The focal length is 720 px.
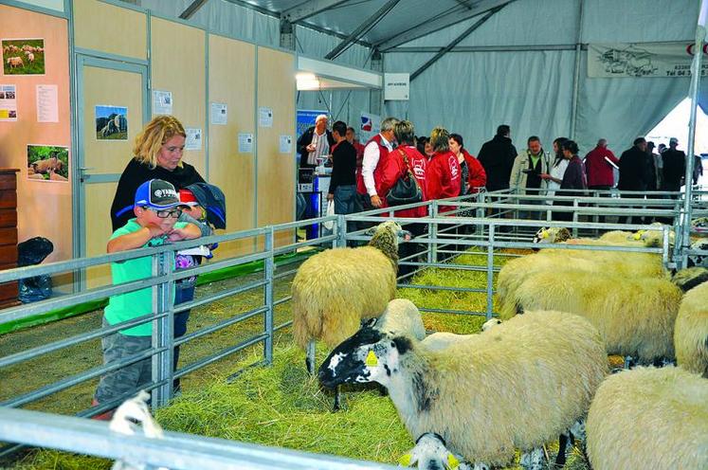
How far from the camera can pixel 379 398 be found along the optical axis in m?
4.56

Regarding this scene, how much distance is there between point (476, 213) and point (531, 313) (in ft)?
20.1

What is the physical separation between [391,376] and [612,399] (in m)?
0.95

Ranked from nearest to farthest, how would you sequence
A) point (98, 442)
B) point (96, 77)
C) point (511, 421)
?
point (98, 442), point (511, 421), point (96, 77)

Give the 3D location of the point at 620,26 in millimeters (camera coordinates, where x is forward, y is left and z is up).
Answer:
(16734, -6189, 4857)

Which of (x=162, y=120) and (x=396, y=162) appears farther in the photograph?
(x=396, y=162)

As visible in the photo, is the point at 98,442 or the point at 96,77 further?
the point at 96,77

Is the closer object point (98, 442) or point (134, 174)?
point (98, 442)

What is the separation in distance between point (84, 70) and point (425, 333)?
4001mm

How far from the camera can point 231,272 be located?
914 cm

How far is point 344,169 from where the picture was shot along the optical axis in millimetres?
9672

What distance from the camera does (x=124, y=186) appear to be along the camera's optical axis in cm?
413

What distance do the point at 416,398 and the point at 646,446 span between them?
104cm

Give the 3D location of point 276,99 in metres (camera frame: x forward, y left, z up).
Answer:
(10.12, 1.09, 1.91)

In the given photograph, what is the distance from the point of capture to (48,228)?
22.8 feet

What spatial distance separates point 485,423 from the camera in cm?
329

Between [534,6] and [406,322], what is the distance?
14.4 meters

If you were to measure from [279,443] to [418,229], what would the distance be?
15.0 ft

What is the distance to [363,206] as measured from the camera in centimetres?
845

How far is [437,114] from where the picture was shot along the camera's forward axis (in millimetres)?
18688

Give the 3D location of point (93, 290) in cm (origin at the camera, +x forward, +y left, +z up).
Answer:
(316, 114, -24)

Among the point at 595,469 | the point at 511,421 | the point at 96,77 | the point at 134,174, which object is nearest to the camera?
the point at 595,469

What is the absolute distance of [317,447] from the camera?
3.84 meters
